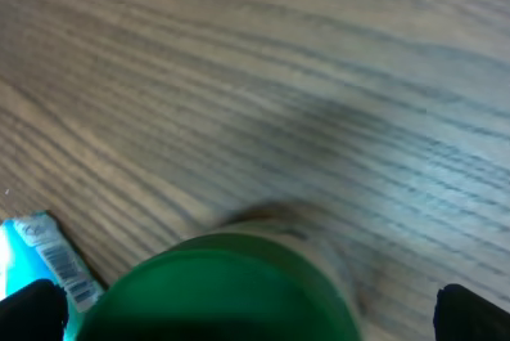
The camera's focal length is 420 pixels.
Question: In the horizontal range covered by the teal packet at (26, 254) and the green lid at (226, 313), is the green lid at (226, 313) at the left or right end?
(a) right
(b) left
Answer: (a) right

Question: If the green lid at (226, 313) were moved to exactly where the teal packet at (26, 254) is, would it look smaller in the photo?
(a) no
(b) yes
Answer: (b) yes

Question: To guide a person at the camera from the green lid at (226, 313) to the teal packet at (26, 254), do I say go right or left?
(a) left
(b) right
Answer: (a) left

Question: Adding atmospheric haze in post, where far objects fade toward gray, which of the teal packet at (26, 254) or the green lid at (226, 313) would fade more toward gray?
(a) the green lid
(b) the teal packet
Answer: (b) the teal packet

